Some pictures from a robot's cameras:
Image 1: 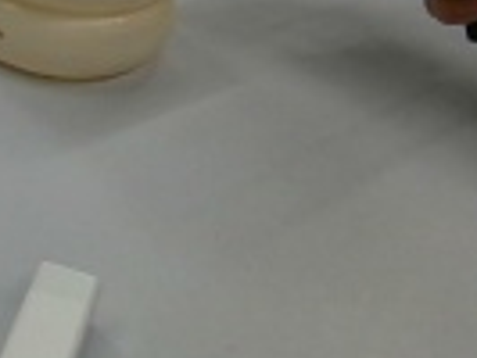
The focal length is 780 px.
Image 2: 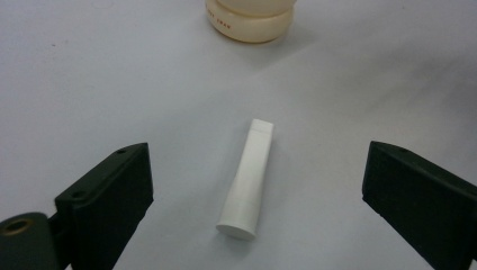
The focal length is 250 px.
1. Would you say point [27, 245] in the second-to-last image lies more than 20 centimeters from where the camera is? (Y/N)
Y
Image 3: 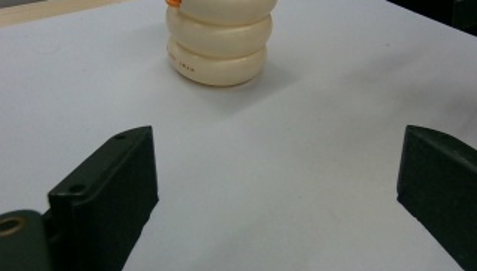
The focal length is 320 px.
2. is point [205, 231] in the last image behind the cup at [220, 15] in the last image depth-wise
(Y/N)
N
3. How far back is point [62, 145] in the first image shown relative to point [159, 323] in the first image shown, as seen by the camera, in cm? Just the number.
4.9
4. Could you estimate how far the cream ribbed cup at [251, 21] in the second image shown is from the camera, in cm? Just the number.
25.5
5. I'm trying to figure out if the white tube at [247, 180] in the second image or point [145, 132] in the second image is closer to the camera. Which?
white tube at [247, 180] in the second image
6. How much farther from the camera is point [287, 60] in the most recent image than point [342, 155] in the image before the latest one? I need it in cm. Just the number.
15.8
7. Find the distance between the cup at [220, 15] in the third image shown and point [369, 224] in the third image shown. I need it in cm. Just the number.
19.9
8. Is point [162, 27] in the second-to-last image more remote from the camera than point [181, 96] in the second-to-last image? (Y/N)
Y
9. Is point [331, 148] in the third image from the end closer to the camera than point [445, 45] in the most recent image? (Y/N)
Y
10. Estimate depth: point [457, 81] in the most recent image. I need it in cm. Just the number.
37.9
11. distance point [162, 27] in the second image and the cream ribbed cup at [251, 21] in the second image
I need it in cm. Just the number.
10.8
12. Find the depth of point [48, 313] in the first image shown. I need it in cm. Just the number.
21.7
